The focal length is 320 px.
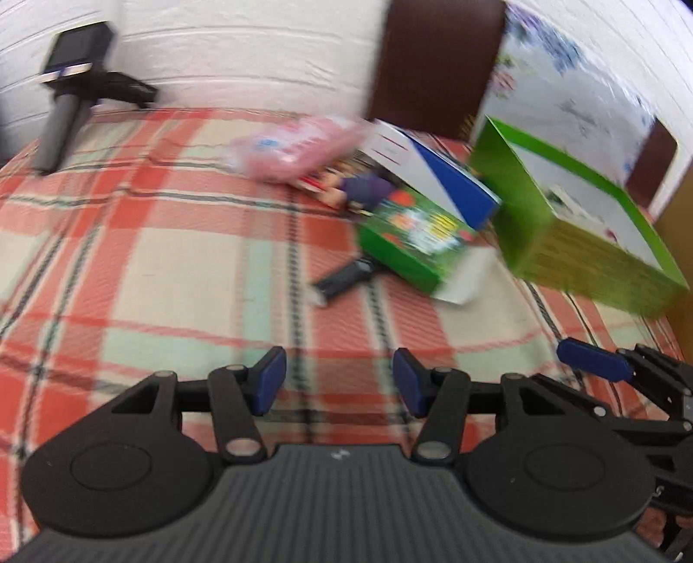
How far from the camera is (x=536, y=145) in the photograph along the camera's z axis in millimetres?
341

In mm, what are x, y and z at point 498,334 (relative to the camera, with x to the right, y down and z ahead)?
(110, 37, 200)

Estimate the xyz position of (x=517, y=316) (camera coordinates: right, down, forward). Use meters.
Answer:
(0.133, 0.027, 0.212)

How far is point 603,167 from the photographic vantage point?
48.9cm

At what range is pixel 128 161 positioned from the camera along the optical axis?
250mm

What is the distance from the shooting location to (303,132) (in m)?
0.245

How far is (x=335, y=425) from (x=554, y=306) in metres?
0.209

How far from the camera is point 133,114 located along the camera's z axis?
32.7 cm

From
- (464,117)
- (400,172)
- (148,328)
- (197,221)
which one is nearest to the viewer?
(148,328)

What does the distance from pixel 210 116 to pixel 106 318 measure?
11.79 inches

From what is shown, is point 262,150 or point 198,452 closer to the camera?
point 198,452

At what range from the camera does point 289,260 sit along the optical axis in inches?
8.25

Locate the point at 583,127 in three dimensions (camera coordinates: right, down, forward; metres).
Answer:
(0.457, -0.285, 0.423)

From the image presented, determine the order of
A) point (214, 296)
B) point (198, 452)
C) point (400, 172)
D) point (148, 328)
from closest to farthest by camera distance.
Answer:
point (198, 452), point (148, 328), point (214, 296), point (400, 172)

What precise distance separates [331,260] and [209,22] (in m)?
0.375

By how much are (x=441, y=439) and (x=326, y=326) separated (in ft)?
0.405

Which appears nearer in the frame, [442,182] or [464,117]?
[442,182]

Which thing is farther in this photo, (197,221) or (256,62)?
(256,62)

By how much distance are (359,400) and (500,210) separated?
0.225 m

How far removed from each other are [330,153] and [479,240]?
0.148 meters

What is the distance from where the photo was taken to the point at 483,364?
182 mm

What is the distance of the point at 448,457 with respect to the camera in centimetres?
5.8

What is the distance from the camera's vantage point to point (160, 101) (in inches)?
14.54
